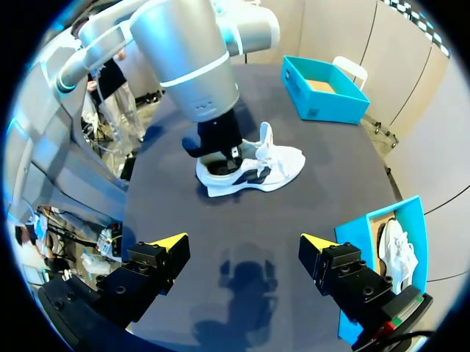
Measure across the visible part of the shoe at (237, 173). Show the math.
Real size ≈ 23.7 cm
Edge pixels: (208, 190), (286, 146)
Size in the image = sqrt((286 - 208)^2 + (190 - 146)^2) = 90 px
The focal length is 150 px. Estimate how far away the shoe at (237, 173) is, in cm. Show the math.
Distance = focal length * real size / size in the image = 150 * 23.7 / 90 = 39.5 cm
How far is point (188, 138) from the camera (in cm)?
27.8
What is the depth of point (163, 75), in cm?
13.3
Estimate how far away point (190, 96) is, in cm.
16.0
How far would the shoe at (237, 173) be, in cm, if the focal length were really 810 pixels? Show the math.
Distance = focal length * real size / size in the image = 810 * 23.7 / 90 = 213.3 cm
